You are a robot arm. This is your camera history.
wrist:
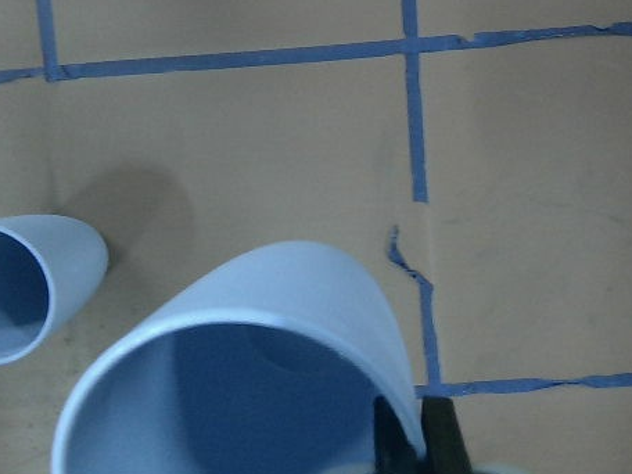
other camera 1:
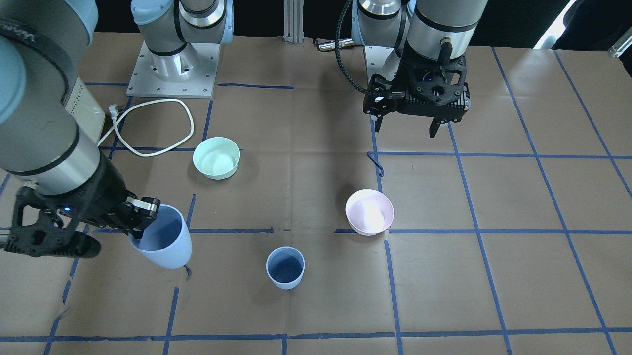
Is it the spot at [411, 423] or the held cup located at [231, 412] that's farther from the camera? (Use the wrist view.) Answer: Probably the held cup located at [231, 412].
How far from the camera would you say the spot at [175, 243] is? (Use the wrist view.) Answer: Its depth is about 45.3 centimetres.
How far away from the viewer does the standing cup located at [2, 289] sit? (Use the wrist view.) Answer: 42.7 centimetres.
